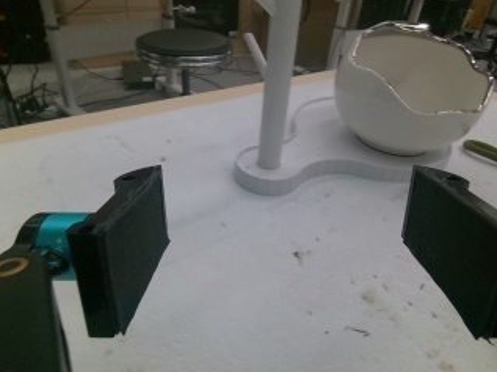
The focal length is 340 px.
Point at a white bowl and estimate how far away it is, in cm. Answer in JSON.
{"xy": [413, 88], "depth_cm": 34.3}
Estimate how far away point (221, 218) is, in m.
0.253
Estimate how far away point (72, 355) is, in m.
0.164
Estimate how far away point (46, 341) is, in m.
0.047
